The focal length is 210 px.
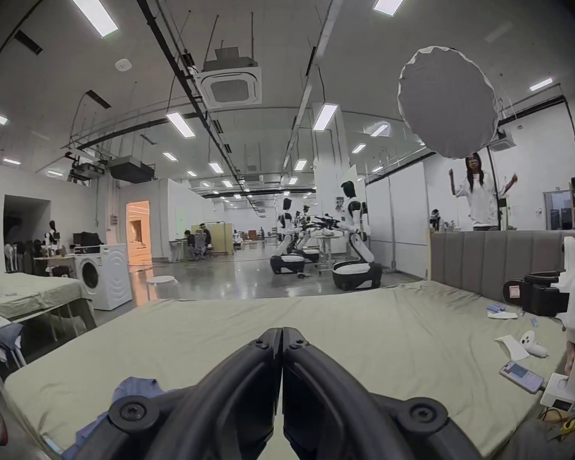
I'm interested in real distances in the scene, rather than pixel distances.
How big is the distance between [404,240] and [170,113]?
16.784 ft

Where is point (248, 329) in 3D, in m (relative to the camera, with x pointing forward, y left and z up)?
(0.773, 0.160, -0.411)

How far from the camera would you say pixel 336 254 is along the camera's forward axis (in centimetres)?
580.5

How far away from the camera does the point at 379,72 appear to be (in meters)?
4.43

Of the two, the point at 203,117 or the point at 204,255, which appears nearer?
the point at 203,117

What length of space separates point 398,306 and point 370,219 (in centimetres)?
391.5

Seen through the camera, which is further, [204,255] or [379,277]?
[204,255]

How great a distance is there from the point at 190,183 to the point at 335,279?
26.026 ft

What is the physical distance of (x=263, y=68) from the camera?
451.2cm

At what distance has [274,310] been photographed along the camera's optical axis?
1.00 metres

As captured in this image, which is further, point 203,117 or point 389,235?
point 203,117

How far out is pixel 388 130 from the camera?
24.246 ft

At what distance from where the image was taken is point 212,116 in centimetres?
660.8

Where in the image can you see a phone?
(521,375)

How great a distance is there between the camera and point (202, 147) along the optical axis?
24.648ft

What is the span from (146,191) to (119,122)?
2.89 meters

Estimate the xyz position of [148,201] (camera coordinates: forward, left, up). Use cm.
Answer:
(660.3, 526.5, 113.9)

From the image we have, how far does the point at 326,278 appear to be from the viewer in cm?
364.6
